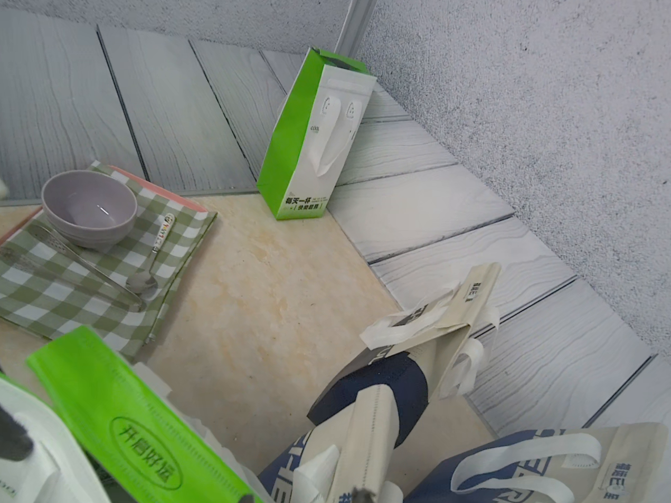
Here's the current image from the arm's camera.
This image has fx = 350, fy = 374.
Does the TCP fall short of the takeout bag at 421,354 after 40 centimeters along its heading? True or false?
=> false
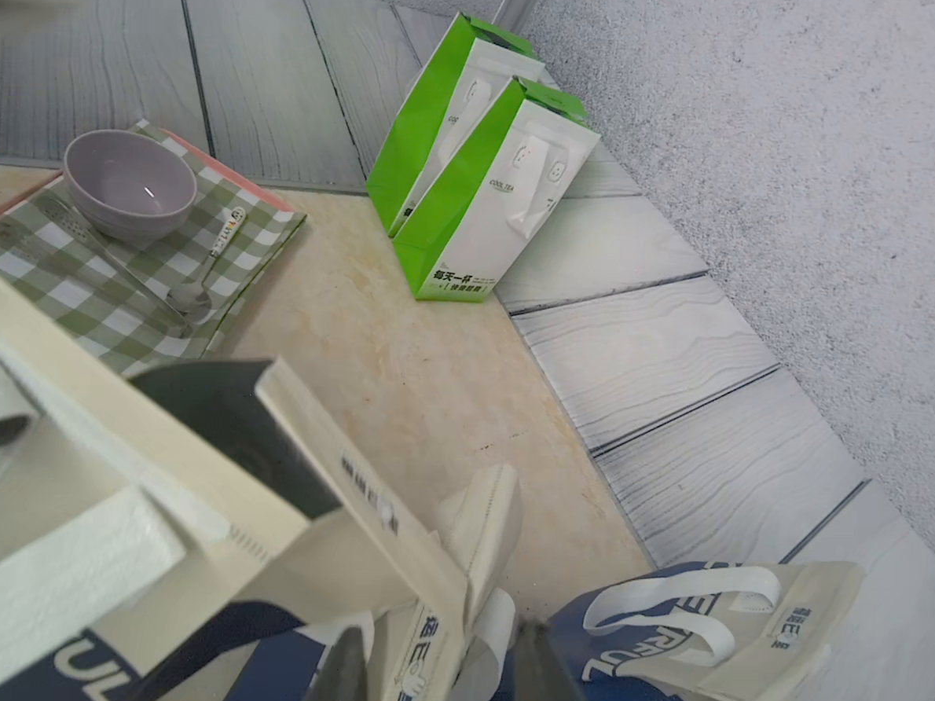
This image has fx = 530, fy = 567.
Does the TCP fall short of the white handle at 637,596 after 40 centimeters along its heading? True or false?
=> false
